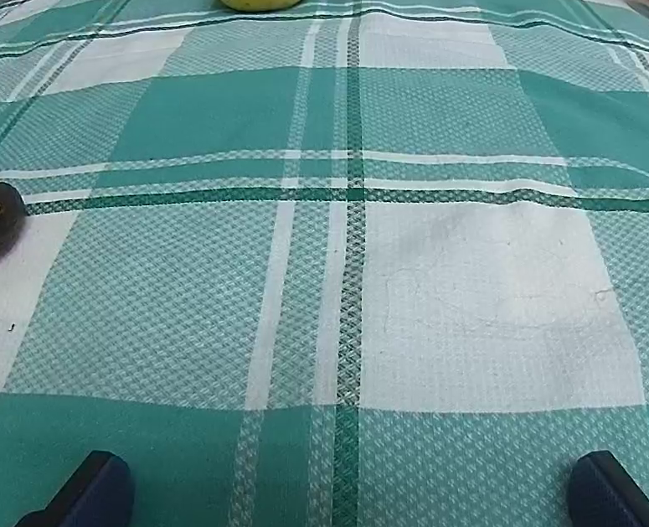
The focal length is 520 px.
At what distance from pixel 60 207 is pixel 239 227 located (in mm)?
75

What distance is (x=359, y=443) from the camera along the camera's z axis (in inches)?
4.39

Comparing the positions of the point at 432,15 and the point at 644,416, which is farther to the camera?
the point at 432,15

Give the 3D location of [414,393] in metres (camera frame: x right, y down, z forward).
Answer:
(0.021, 0.031, 0.120)

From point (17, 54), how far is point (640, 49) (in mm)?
426

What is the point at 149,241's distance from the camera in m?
0.161

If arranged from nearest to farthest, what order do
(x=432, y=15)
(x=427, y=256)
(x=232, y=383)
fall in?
(x=232, y=383) → (x=427, y=256) → (x=432, y=15)

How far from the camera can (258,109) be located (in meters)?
0.212

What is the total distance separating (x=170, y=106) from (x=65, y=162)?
53 mm

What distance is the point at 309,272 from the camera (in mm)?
148

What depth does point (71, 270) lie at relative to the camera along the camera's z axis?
6.05 inches

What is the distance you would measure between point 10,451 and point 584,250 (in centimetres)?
17.8

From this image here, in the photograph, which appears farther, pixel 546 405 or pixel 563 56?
pixel 563 56

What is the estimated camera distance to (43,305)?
0.475 ft

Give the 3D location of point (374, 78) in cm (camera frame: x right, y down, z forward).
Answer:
(2.2, -8.6, 22.7)

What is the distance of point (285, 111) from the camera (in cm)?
21.0

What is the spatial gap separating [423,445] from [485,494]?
1.8 cm

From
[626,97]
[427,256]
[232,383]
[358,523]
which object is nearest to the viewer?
[358,523]

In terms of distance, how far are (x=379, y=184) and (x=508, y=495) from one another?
10.9 centimetres

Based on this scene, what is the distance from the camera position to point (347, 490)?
104mm

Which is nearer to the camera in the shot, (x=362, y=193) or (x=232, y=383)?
(x=232, y=383)

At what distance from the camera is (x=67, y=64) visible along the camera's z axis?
0.272m

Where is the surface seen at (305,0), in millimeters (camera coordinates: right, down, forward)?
(-14, -177, 315)
